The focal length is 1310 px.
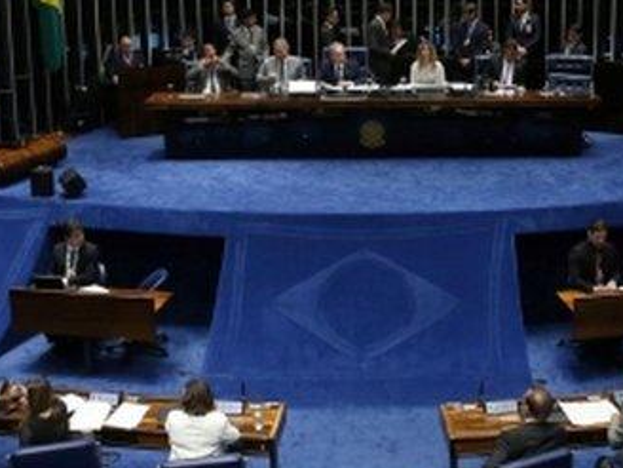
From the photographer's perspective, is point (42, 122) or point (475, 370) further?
point (42, 122)

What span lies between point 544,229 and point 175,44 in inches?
313

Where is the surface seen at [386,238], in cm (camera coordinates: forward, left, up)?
(1197, -69, -4)

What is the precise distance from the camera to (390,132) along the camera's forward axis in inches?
600

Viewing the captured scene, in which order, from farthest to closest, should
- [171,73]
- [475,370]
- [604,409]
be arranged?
[171,73] > [475,370] > [604,409]

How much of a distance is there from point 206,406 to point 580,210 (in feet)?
16.7

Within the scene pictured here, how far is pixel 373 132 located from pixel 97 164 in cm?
322

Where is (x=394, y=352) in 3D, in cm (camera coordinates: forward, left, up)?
(1145, -72, -103)

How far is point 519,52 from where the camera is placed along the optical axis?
15683mm

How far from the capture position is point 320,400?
36.7ft

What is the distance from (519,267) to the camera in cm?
1254

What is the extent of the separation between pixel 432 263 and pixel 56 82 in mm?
7629

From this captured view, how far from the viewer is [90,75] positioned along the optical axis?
17.8 m

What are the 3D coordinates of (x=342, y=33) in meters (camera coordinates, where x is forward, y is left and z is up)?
(18.86, -0.46, 2.89)

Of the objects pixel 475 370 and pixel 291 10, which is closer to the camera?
pixel 475 370

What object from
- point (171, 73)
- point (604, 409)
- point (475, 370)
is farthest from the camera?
point (171, 73)

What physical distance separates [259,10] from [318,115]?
407cm

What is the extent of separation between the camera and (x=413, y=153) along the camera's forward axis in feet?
50.1

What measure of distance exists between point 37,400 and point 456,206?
17.8 ft

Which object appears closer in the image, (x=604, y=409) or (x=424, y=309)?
(x=604, y=409)

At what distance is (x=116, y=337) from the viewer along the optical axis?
1164 cm

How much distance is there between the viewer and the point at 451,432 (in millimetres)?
8924

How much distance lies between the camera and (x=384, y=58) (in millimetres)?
16386
